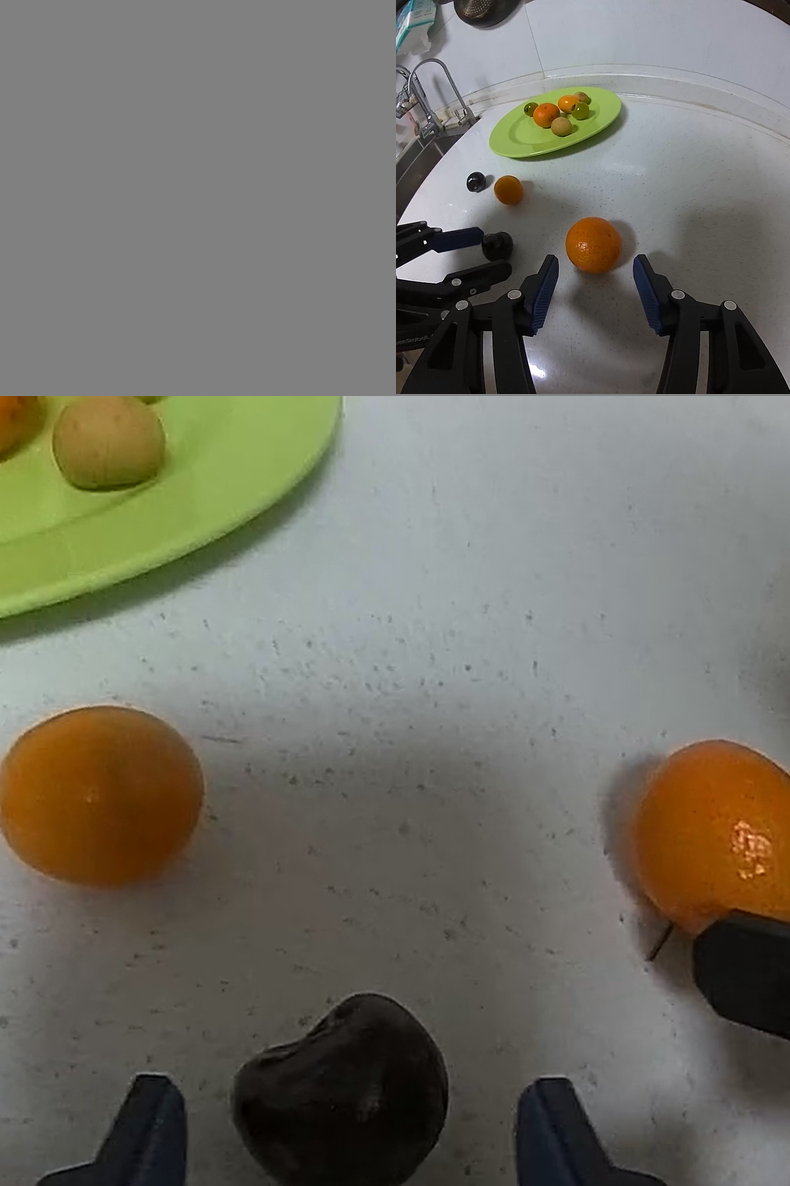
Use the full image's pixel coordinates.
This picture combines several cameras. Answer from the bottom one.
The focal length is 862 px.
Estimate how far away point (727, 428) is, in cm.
30.4
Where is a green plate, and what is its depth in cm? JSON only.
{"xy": [221, 490], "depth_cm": 19.2}
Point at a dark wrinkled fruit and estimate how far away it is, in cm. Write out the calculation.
Location: (344, 1116)
Edge pixels: (257, 1166), (438, 1051)
Span in pixels = √((438 − 257)² + (1166 − 1051)²) = 214 px
Physical span ≈ 3.0 cm
Distance from the camera = focal length × physical span / span in pixels = 862 × 3.0 / 214 = 12.1 cm
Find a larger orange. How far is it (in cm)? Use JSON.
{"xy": [733, 836], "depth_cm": 13.9}
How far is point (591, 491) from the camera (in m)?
0.250
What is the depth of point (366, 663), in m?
0.191
